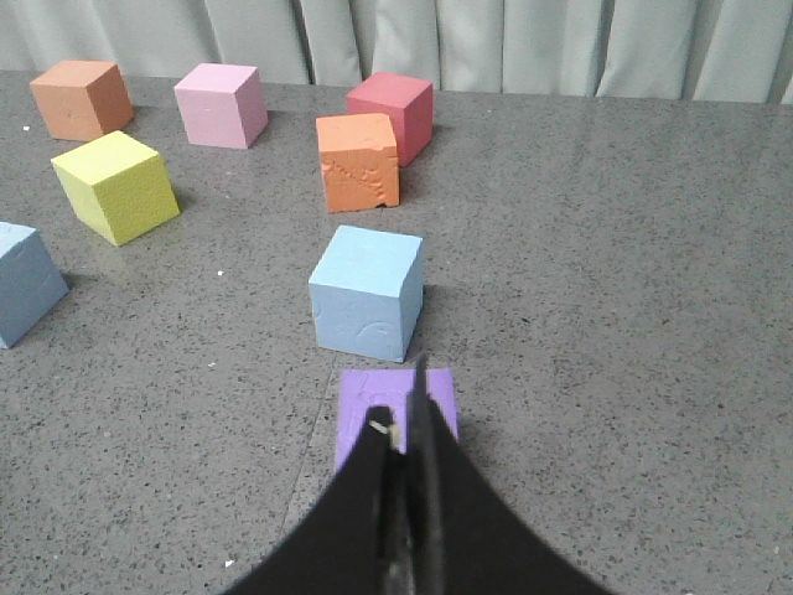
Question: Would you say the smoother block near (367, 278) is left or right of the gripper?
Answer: Left, no doubt.

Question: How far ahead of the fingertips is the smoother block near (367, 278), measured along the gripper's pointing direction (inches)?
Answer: 10.0 inches forward.

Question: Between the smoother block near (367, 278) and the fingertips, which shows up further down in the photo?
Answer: The fingertips are further down in the photo.

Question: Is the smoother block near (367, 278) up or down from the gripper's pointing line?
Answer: Shift down.

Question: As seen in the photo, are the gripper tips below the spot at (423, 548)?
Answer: No.

